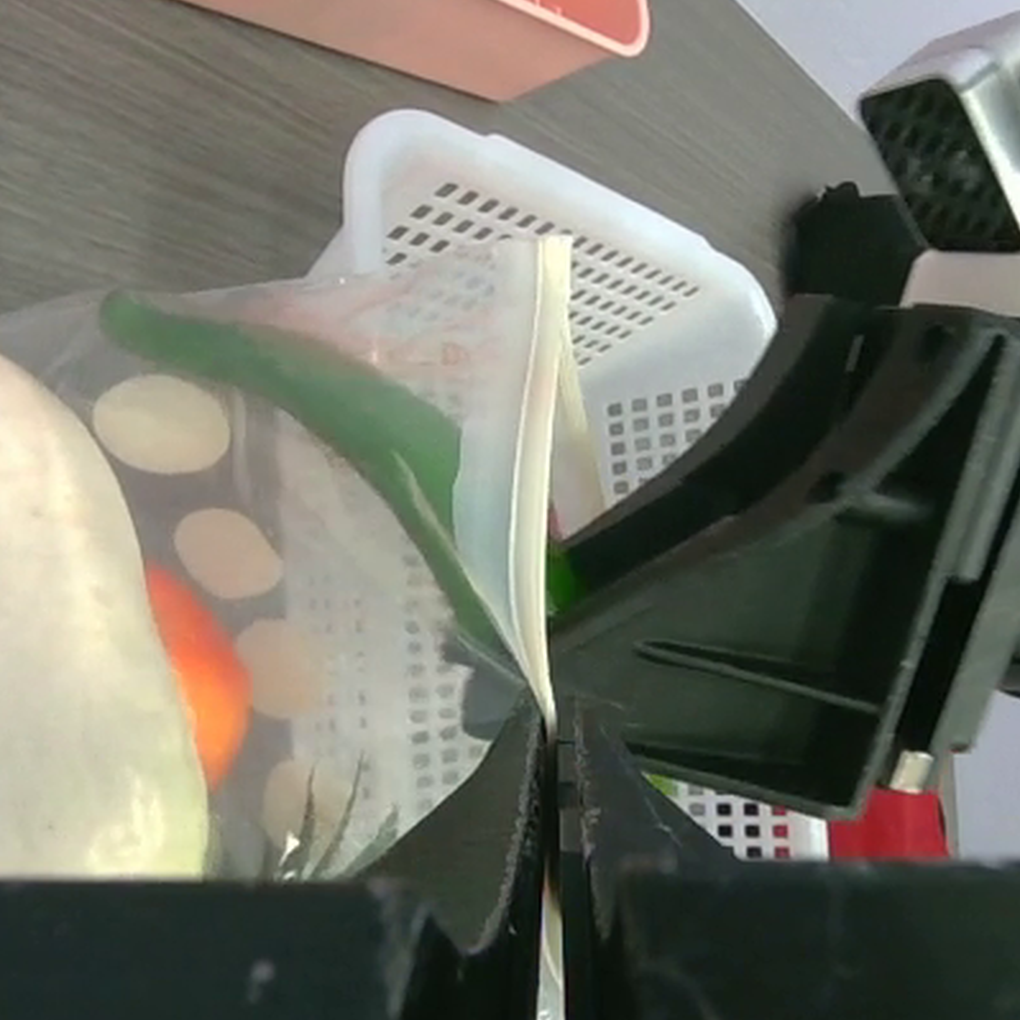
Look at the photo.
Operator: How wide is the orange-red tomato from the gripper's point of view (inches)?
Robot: 0.5
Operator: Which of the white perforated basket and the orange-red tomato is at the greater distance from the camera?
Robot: white perforated basket
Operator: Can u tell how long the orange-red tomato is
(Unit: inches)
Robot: 1.5
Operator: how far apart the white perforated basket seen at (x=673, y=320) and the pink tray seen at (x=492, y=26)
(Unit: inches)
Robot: 6.1
